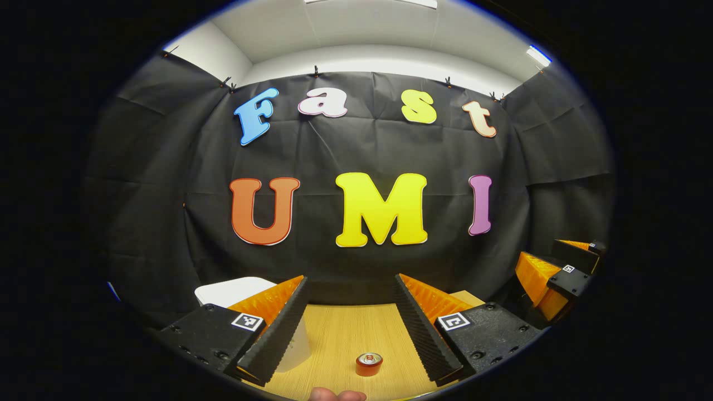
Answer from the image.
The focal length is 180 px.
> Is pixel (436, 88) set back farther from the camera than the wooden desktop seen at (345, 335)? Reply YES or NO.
YES
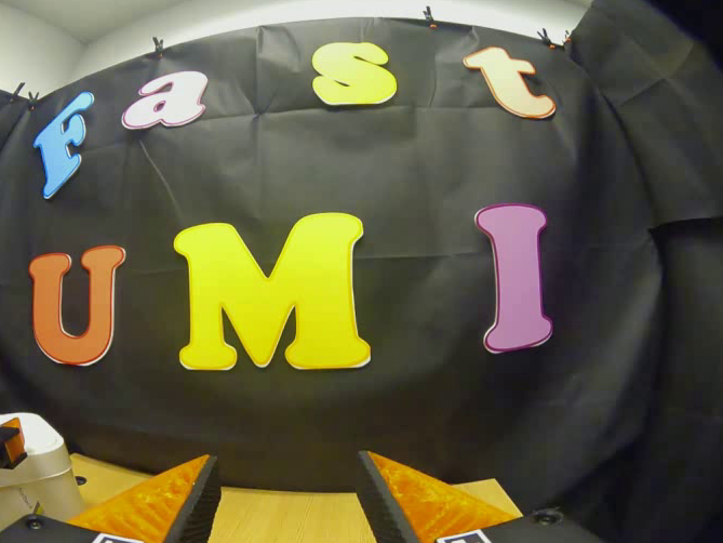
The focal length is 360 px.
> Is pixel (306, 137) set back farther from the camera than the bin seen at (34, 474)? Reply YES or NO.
YES
